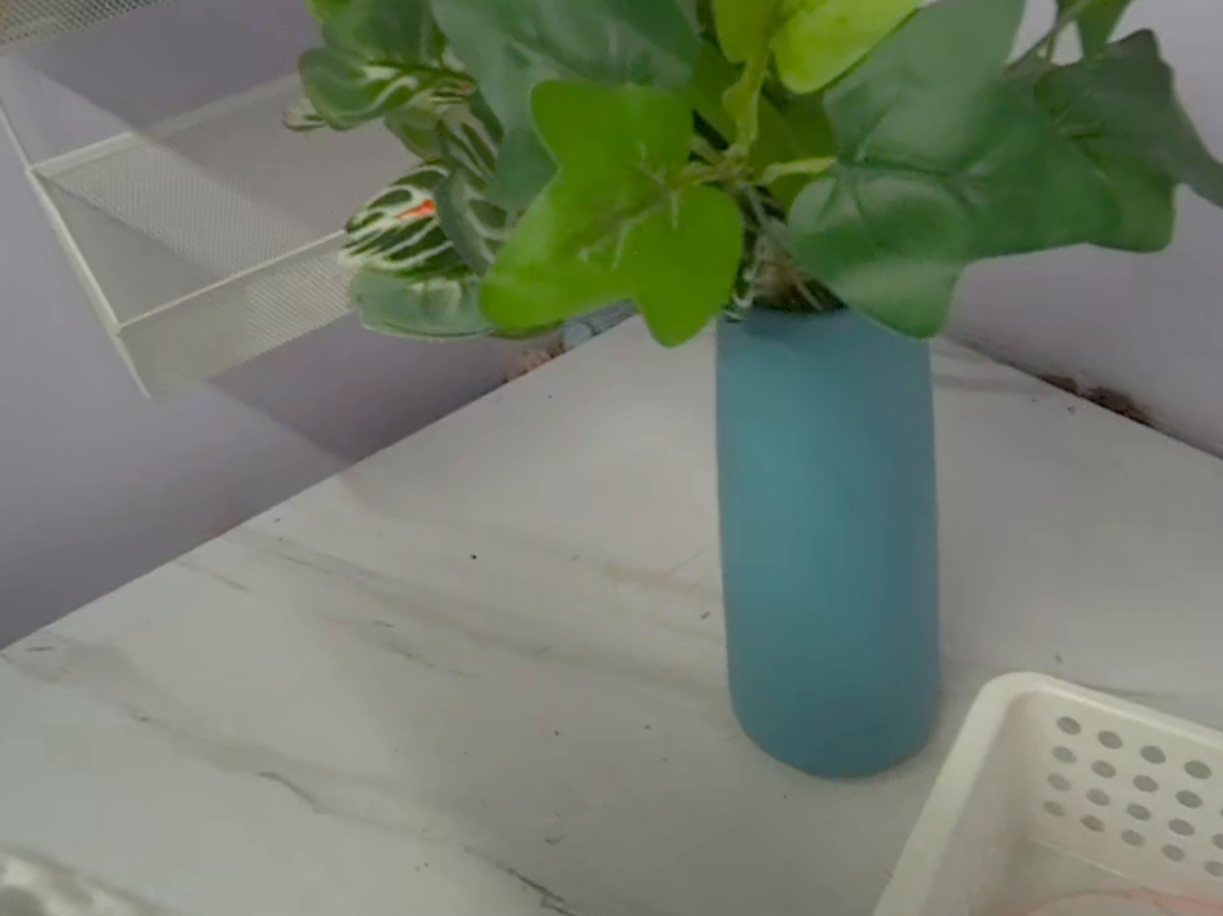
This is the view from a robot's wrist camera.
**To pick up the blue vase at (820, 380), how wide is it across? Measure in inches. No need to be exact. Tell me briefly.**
Roughly 3 inches.

